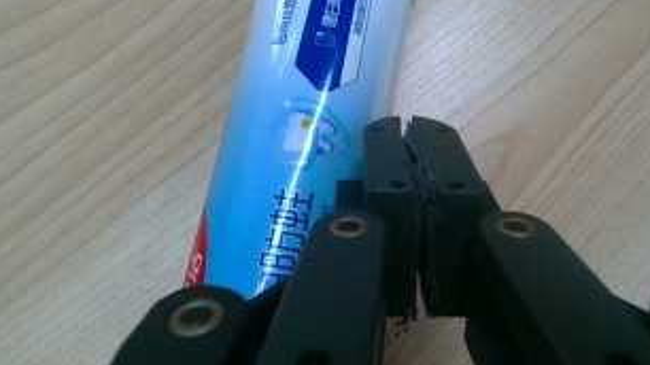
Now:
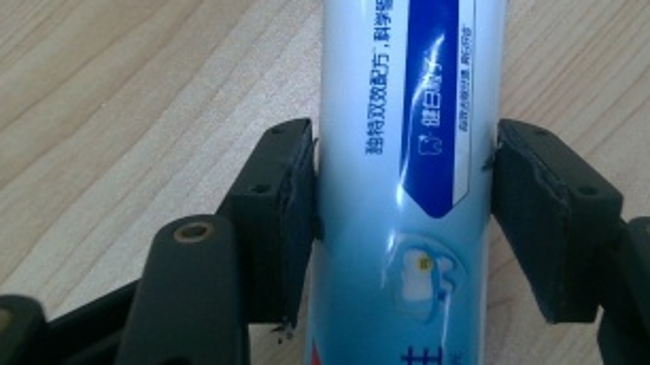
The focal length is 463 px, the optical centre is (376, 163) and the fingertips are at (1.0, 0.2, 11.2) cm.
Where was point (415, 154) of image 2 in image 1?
[311, 43]
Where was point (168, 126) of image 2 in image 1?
[123, 54]
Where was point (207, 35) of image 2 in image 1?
out of view
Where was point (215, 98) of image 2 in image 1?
[168, 36]
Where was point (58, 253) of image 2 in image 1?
out of view
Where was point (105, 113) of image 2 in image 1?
[68, 40]
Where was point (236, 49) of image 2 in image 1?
[193, 0]
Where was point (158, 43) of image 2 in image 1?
out of view
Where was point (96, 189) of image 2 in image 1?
[46, 99]
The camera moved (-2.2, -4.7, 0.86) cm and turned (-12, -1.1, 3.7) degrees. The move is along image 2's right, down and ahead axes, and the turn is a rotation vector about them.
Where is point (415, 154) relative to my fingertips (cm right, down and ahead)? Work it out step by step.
In image 1: (311, 43)
Lens distortion: small
Without the rotation = (311, 43) rotated by (12, 1.1, -3.7) degrees = (304, -63)
Shift in y = -63 - 154 = -217 px
Pixels from centre = -63 - 163 = -226 px
Depth = (focal length * move down - pixels from centre * move ahead) / shift = (463 * (-4.7) - (-226) * 0.86) / (-217) = (-2176.1 - (-194.36)) / (-217) = -1981.74 / (-217) = 9.1 cm
Right of the camera = (x - centre x) * depth / focal length = (415 - 376) * 9.1 / 463 = 0.8 cm
Down from the camera = (y - centre y) * depth / focal length = (154 - 163) * 9.1 / 463 = -0.2 cm
From the fingertips = (right, down, depth) - fingertips = (0.8, -0.2, 9.1) - (1.0, 0.2, 11.2) = (-0.2, -0.4, -2.1) cm
Between the fingers? yes
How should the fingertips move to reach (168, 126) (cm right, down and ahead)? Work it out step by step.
In image 1: (123, 54)
Lens distortion: small
Without the rotation = (123, 54) rotated by (12, 1.1, -3.7) degrees = (107, -35)
Shift in y = -35 - 126 = -161 px
Pixels from centre = -35 - 163 = -198 px
Depth = (focal length * move down - pixels from centre * move ahead) / shift = (463 * (-4.7) - (-198) * 0.86) / (-161) = (-2176.1 - (-170.28)) / (-161) = -2005.82 / (-161) = 12.5 cm
Right of the camera = (x - centre x) * depth / focal length = (168 - 376) * 12.5 / 463 = -5.6 cm
Down from the camera = (y - centre y) * depth / focal length = (126 - 163) * 12.5 / 463 = -1.0 cm
From the fingertips = (right, down, depth) - fingertips = (-5.6, -1.0, 12.5) - (1.0, 0.2, 11.2) = (-6.6, -1.2, 1.3) cm
Between the fingers? no
